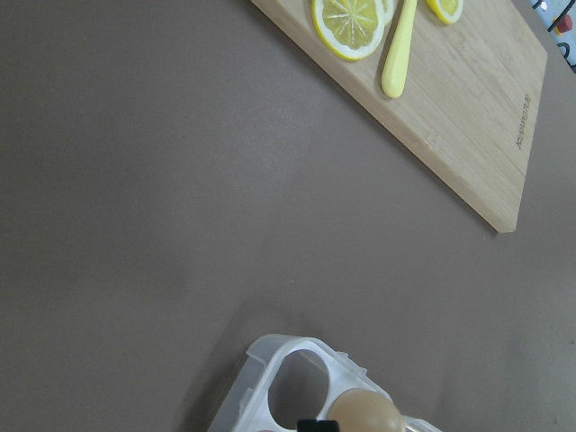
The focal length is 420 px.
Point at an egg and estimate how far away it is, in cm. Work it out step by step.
Location: (361, 409)
Edge pixels: (328, 410), (398, 410)
Apparent size = 398 − 328 = 70 px
Real size ≈ 3.9 cm
Distance from the camera = focal length × real size / apparent size = 420 × 3.9 / 70 = 23.4 cm
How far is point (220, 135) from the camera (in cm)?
25.3
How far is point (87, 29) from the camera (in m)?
0.216
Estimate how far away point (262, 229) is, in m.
0.264
